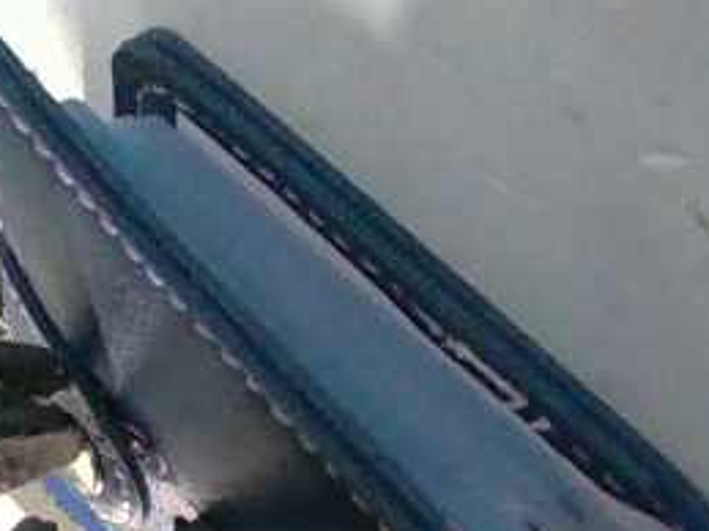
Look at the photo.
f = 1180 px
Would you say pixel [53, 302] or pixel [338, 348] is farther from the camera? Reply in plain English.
Of pixel [53, 302] and pixel [338, 348], the one with the larger depth is pixel [53, 302].
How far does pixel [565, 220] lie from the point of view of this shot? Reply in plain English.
The estimated depth of pixel [565, 220] from the camera is 82 millimetres.
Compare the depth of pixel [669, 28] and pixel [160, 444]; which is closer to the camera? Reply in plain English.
Depth-wise, of pixel [669, 28] and pixel [160, 444], the nearer is pixel [669, 28].
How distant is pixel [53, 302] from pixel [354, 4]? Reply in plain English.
The distance of pixel [354, 4] from pixel [53, 302] is about 54 millimetres.
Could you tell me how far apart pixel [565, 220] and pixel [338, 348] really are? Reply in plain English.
The vector from pixel [565, 220] to pixel [338, 348] has a length of 20 millimetres.
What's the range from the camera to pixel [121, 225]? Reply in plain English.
Pixel [121, 225] appears at a camera distance of 94 millimetres.
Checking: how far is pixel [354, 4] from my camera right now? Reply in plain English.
Along the camera's viewing axis, pixel [354, 4] is 84 millimetres out.
